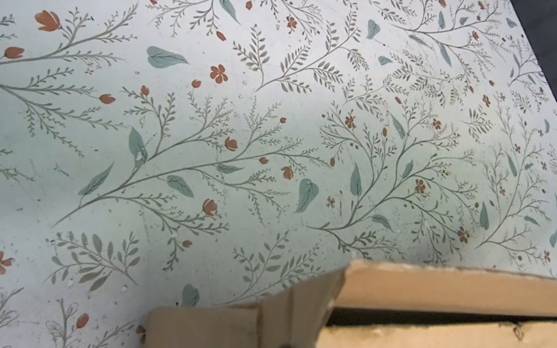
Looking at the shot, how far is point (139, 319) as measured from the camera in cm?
25.3

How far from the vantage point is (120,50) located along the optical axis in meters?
0.291

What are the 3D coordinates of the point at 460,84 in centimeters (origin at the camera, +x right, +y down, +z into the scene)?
(25.1, -11.5, 50.0)

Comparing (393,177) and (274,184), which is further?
(393,177)

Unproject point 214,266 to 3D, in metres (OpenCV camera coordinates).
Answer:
(-0.046, 0.063, 0.284)

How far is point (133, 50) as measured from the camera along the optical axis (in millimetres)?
296

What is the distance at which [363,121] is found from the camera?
1.298 feet

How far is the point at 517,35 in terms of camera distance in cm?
62.4

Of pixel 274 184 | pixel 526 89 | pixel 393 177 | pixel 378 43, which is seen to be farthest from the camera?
pixel 526 89

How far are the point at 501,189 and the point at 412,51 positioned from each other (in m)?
0.205

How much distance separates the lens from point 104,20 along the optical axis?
290 millimetres

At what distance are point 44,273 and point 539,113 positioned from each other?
0.680 meters

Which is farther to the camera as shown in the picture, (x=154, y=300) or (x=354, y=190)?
(x=354, y=190)

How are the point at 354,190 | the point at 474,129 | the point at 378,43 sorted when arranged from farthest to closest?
1. the point at 474,129
2. the point at 378,43
3. the point at 354,190

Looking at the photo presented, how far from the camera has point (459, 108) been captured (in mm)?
485

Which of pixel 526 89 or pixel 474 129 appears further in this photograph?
pixel 526 89

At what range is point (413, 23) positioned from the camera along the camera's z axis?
19.10 inches

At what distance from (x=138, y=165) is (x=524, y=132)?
0.546m

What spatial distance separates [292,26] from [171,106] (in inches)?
6.24

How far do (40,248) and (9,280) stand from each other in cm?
2.1

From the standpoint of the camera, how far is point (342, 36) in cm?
41.3

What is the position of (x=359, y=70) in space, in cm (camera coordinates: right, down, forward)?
(9.2, -10.8, 41.3)

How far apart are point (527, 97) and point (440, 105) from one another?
0.226 m
